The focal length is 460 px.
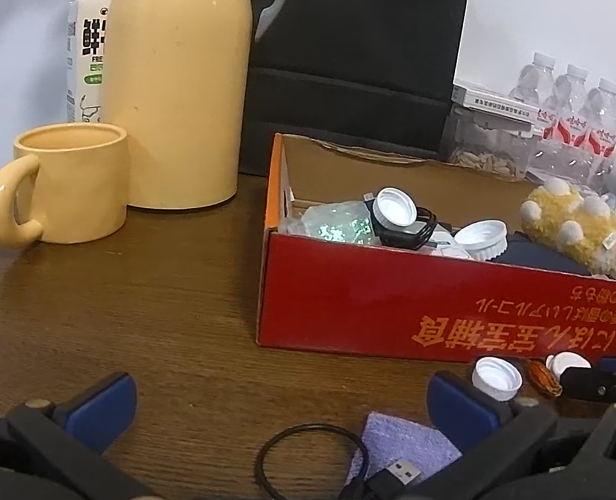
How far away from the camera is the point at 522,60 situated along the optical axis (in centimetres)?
58.4

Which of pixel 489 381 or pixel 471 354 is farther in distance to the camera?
pixel 471 354

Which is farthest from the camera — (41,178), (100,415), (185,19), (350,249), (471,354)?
(185,19)

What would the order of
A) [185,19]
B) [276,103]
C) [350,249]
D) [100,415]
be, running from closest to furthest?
[100,415] → [350,249] → [185,19] → [276,103]

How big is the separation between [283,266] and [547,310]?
0.524ft

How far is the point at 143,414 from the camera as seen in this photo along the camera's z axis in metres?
0.19

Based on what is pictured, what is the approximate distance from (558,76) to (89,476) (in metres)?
0.74

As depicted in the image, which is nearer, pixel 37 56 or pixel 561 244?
pixel 561 244

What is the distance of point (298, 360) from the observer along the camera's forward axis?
24.7 cm

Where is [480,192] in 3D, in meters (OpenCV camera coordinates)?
(0.181, -0.061, 0.453)

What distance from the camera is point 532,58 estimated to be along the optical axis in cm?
58.2

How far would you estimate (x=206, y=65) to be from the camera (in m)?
0.36

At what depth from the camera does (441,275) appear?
231 mm

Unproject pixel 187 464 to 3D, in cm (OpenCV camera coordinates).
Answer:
(-5.0, 9.0, 17.3)

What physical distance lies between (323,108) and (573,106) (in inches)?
14.90

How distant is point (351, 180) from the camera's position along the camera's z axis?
443 mm

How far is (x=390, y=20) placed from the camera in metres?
0.47

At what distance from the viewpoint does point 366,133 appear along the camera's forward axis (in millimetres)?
521

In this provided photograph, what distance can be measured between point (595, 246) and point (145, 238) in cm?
34.7

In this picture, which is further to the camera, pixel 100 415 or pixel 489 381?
pixel 489 381

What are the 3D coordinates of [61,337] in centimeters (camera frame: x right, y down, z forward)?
(-13.8, 4.9, 22.7)

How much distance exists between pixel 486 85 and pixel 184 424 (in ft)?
2.01

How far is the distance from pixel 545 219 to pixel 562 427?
0.29 m
